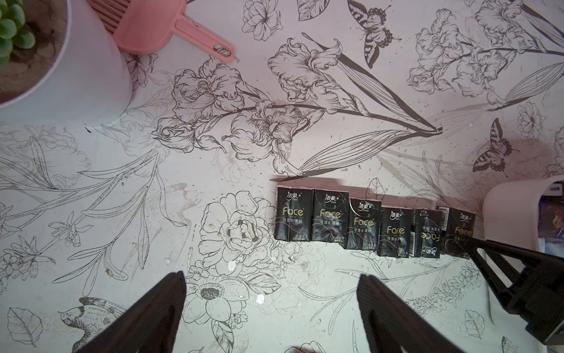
Question: What lateral correction lines the TCP up with the pink scoop at (159, 27)?
Answer: 5.6 inches left

Question: What distance along the pointing axis separates the jaws from the pink scoop at (159, 27)?
Answer: 9.2 inches

Question: Which vertical adjustment, up or down in the camera picture, aims the jaws straight at the pink scoop at (159, 27)?
Answer: up

